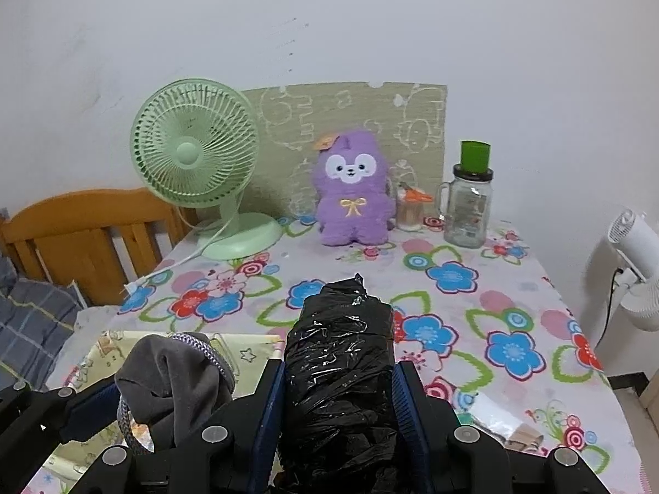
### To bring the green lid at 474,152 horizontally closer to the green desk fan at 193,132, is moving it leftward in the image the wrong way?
no

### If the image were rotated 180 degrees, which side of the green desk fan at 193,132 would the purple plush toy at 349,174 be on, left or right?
left

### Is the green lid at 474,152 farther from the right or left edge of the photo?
left

